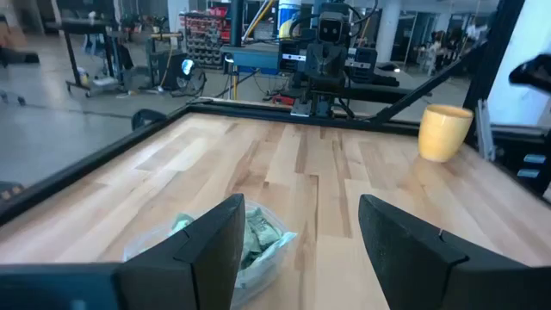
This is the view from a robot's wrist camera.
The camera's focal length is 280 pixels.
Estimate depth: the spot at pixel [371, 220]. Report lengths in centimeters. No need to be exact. 9cm
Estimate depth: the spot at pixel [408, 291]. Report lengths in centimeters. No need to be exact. 7cm
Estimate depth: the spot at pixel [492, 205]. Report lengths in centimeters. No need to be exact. 45cm
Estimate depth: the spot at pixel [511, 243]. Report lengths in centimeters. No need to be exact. 37cm
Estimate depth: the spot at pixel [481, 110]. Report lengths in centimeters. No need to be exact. 68cm
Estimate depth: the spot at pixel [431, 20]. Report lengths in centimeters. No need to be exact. 317cm
